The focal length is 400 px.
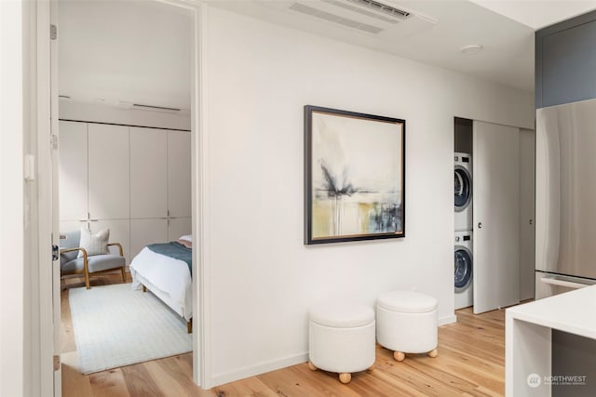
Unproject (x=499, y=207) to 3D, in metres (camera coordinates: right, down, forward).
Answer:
(2.17, 0.10, 4.27)

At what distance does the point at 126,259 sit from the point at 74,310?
7.18 feet

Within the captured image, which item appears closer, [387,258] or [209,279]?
[209,279]

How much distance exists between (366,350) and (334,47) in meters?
2.22

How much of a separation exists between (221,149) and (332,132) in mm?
900

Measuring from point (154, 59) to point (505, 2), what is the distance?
3.16 meters

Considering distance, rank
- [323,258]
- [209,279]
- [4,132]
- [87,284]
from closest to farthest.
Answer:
[4,132] → [209,279] → [323,258] → [87,284]

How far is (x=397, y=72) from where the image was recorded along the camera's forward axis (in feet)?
11.2

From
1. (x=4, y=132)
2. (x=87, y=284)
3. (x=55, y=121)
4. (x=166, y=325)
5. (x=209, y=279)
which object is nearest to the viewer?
(x=4, y=132)

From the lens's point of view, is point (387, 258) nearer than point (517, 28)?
No

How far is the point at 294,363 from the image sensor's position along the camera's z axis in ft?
9.33

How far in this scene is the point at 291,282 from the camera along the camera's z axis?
9.34ft

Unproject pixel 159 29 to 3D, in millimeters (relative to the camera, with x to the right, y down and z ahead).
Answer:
(-1147, -1405, 3293)

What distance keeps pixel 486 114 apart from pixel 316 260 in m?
2.52

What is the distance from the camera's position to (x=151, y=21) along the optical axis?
10.4 feet

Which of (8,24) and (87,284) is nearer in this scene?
(8,24)

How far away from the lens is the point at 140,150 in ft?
21.0

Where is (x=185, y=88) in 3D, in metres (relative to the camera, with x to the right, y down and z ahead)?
(-1.46, -1.43, 5.16)

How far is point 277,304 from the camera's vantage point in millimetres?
2781

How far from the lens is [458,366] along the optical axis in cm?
281

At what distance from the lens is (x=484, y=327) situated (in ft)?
12.0

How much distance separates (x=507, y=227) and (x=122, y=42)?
14.1 feet

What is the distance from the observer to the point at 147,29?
3.30 metres
